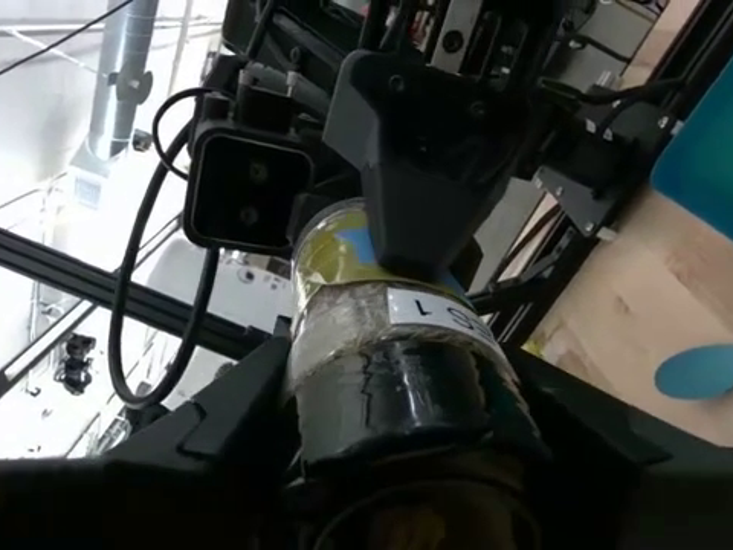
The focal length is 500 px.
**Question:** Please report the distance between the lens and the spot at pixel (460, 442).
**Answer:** about 0.060 metres

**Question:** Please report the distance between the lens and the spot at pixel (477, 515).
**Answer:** about 0.061 metres

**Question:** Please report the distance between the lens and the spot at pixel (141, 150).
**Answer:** about 3.268 metres

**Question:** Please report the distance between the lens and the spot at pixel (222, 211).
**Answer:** about 0.191 metres

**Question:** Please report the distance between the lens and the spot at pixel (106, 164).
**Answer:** about 3.198 metres

